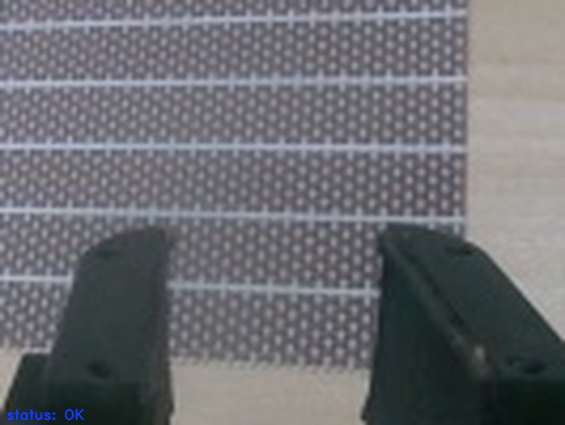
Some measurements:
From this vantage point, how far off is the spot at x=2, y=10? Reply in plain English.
Seen from the camera, the spot at x=2, y=10 lies at a depth of 7.1 inches.
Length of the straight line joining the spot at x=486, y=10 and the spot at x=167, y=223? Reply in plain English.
The distance from the spot at x=486, y=10 to the spot at x=167, y=223 is 2.7 inches.
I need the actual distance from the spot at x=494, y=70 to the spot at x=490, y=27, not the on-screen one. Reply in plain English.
The spot at x=494, y=70 and the spot at x=490, y=27 sit about 0.3 inches from each other.
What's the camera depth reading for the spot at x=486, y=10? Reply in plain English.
The estimated depth of the spot at x=486, y=10 from the camera is 6.6 inches.
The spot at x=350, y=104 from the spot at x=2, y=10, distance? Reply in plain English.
Going straight from the spot at x=350, y=104 to the spot at x=2, y=10 covers 2.9 inches.
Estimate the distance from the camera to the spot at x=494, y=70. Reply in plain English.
The estimated depth of the spot at x=494, y=70 from the camera is 6.4 inches.
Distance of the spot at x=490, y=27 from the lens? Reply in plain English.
The distance from the camera to the spot at x=490, y=27 is 6.5 inches.
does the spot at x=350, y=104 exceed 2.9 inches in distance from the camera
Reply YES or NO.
YES.
